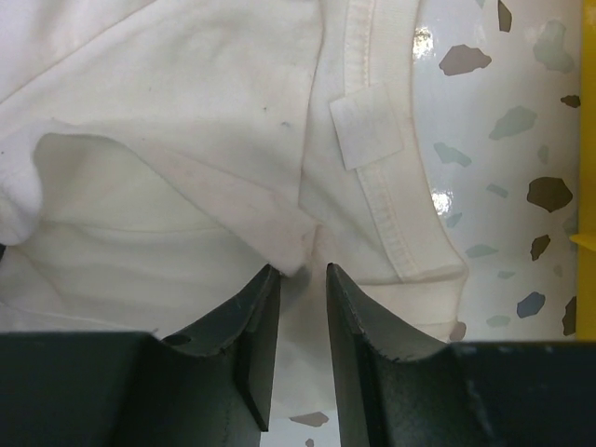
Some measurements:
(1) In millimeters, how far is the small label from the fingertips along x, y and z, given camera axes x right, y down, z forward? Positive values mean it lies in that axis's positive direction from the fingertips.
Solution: [28, -61, 10]
